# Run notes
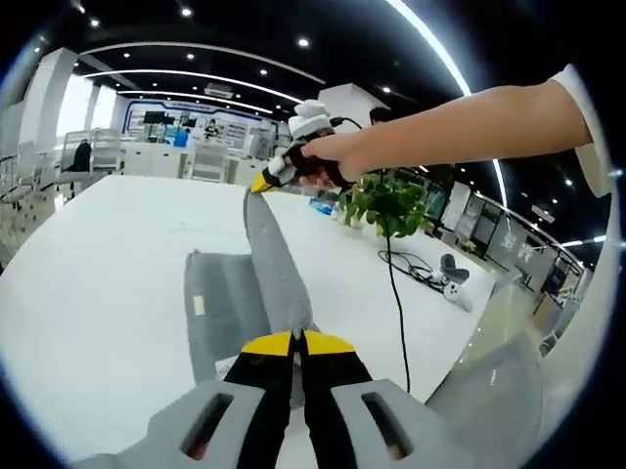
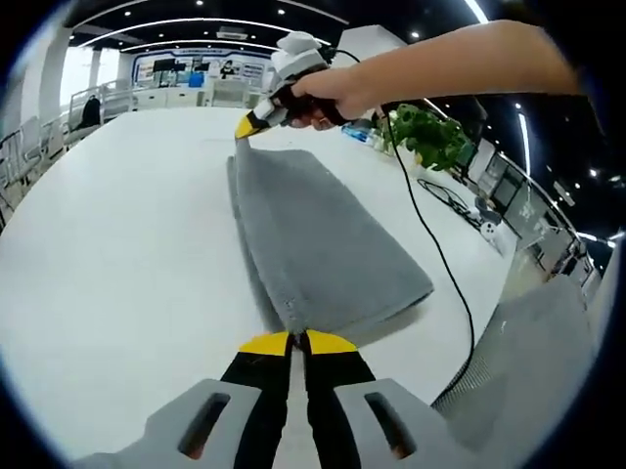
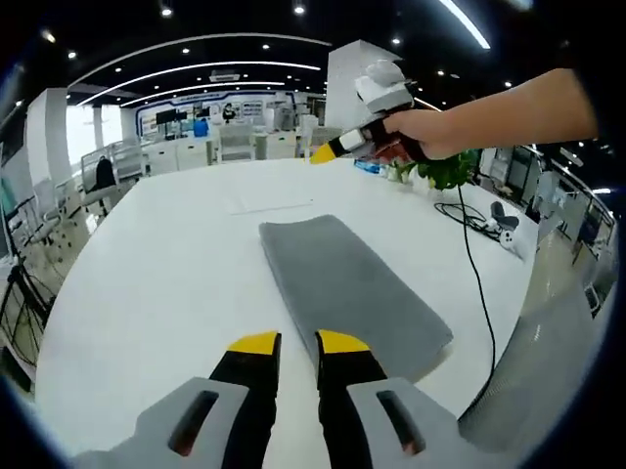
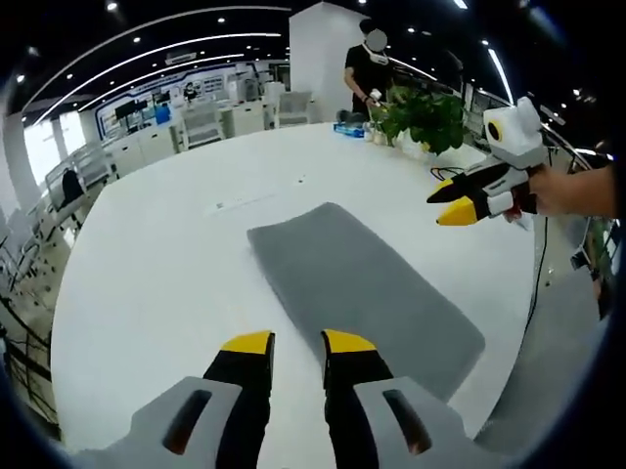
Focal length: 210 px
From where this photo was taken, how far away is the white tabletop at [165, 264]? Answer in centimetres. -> 29cm
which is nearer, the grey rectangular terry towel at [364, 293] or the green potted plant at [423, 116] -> The grey rectangular terry towel
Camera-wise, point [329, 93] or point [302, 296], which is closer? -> Point [302, 296]
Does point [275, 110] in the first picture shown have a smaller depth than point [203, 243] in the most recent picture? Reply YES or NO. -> NO
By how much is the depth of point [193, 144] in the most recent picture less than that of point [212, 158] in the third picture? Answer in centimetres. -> 40cm
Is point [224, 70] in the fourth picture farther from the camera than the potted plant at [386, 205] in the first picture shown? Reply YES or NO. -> YES
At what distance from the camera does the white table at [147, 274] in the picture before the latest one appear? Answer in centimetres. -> 29cm
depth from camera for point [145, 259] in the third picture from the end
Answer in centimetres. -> 15cm
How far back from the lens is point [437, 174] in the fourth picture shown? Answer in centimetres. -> 60cm
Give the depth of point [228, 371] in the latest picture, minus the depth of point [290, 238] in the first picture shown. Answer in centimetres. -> -57cm
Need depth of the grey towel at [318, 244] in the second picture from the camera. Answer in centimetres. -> 21cm
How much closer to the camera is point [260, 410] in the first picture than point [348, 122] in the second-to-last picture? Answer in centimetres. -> 291cm
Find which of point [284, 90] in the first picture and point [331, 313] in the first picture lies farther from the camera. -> Point [284, 90] in the first picture
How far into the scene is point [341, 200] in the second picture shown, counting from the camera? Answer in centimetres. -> 28cm
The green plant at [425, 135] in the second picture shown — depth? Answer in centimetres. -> 62cm
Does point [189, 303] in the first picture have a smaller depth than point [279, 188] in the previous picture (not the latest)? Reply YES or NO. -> YES
